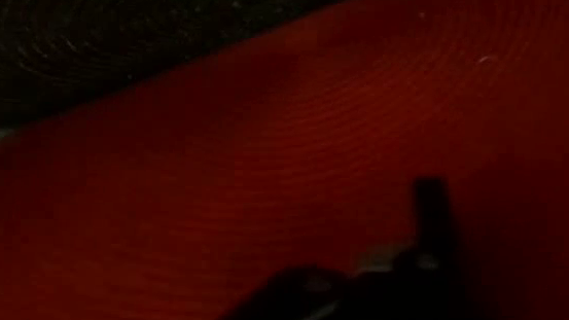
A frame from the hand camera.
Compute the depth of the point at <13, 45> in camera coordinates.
10.9 inches
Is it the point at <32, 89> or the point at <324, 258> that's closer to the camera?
the point at <324, 258>
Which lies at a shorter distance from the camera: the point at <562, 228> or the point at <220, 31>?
the point at <562, 228>
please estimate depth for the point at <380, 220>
7.1 inches
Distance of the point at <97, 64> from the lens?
12.4 inches
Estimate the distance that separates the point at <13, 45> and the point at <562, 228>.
8.1 inches
